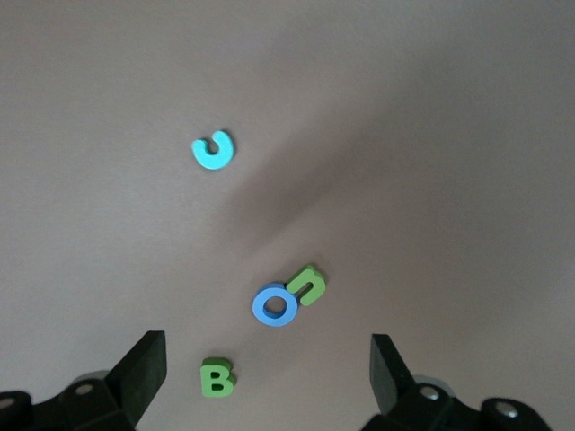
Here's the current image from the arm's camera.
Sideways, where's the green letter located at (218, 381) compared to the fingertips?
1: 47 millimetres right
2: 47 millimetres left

2: 47 millimetres left

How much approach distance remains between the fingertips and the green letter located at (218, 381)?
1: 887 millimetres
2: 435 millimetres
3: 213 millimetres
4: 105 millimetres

4: 105 millimetres

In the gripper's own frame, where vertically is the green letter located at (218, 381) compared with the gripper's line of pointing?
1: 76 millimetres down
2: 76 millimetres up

1: 76 millimetres down

